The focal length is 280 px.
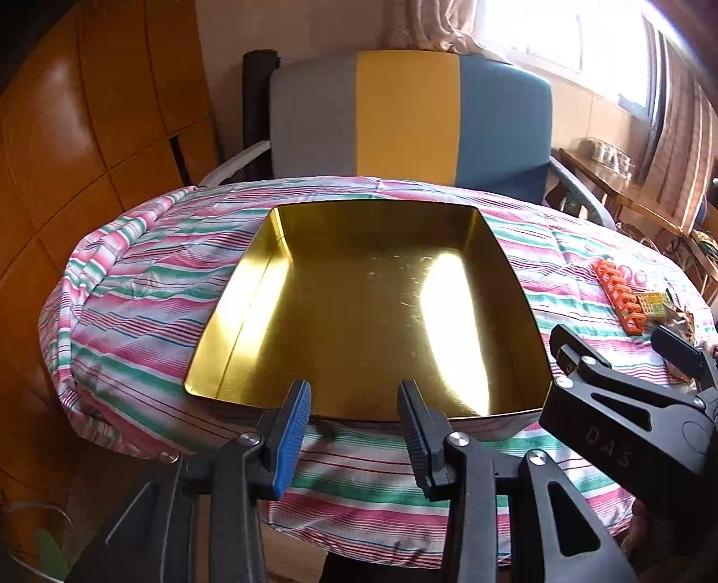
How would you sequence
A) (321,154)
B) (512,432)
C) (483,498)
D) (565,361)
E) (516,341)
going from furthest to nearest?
(321,154) > (516,341) > (512,432) > (565,361) > (483,498)

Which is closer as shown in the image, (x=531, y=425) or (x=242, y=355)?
(x=531, y=425)

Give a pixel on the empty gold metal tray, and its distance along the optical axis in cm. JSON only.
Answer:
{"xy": [359, 305], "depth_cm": 28.1}

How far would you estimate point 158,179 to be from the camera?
896 millimetres

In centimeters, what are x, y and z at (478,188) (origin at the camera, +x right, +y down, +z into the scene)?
(46.3, -46.4, 87.0)

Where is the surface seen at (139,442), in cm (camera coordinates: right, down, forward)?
(-21.2, 12.8, 19.0)

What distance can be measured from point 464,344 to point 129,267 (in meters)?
0.563

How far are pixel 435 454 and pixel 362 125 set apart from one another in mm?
1057

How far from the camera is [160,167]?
0.884 meters

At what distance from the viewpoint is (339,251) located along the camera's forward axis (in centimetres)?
34.2

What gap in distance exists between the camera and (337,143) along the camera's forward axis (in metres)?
0.904

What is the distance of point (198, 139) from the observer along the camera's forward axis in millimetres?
1050

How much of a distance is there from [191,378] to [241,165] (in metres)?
0.915

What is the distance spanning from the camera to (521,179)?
31.23 inches

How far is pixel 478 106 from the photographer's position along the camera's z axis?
685 millimetres

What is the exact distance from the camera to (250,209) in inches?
17.90

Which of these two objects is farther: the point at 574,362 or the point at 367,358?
the point at 367,358

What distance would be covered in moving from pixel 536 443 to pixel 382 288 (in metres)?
0.218
